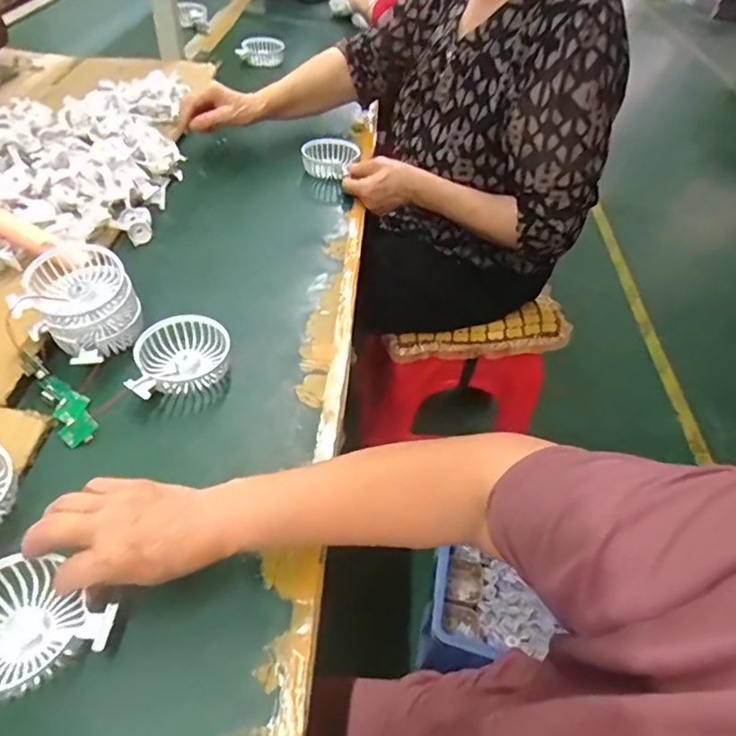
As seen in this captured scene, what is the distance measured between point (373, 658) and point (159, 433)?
2.969 ft

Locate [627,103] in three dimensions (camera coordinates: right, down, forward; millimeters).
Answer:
(1120, -1139, 2313)

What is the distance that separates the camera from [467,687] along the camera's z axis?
1.536 feet

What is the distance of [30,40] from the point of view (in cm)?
140.7

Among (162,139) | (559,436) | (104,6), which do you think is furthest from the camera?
(559,436)

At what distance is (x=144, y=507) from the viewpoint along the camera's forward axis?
0.360 meters

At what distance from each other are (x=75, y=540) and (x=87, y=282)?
0.292 meters

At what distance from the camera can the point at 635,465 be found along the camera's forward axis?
11.62 inches

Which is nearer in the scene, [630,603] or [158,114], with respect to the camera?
[630,603]

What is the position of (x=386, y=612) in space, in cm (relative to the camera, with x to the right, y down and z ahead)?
(4.1, 55.0, 120.7)

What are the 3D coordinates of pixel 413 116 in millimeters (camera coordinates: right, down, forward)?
(69, -383, 816)

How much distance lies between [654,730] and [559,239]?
63.2 cm

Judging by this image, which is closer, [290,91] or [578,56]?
[578,56]

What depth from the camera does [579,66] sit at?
63.1cm

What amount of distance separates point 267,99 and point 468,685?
33.64 inches

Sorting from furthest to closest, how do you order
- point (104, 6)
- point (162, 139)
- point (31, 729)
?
point (104, 6), point (162, 139), point (31, 729)

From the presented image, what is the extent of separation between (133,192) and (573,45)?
566 mm

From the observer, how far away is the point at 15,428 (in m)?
0.471

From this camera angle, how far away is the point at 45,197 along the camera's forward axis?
0.666 m

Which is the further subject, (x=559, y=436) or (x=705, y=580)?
(x=559, y=436)

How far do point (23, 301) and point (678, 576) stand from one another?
552mm

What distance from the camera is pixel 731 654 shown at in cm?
19.6

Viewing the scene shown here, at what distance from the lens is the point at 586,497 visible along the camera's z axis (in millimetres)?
290
